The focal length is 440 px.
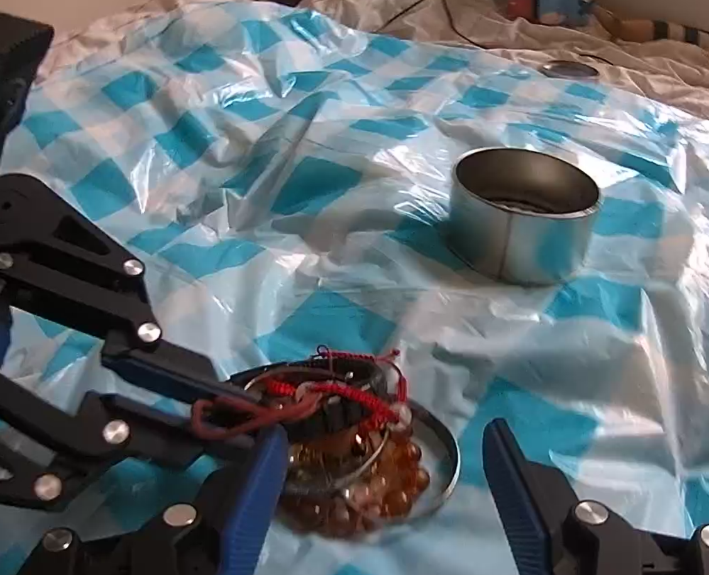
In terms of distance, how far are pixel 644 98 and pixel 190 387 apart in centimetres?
68.8

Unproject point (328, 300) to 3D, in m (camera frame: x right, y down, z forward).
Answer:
(-0.015, 0.007, 0.244)

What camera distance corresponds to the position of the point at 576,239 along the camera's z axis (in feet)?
0.766

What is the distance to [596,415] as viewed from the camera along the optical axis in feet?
0.552

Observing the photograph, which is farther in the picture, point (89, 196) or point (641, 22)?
point (641, 22)

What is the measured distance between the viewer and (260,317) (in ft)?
0.785

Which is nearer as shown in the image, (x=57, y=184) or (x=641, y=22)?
(x=57, y=184)

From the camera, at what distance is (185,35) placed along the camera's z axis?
489 mm

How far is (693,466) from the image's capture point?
0.143m

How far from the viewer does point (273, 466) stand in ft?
0.334

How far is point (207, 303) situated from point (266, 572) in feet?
0.494

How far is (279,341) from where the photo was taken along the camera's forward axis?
22.7 centimetres

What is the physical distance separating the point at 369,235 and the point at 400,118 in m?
0.180

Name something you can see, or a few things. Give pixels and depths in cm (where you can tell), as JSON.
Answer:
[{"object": "jewelry dish", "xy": [441, 451], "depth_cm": 17.2}, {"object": "dark red cord", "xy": [213, 420]}]

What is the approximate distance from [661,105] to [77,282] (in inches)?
28.01

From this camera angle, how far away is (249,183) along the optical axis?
1.238 ft

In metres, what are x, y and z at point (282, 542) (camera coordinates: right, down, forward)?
(-0.028, 0.093, 0.140)

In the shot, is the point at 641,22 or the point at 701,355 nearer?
the point at 701,355
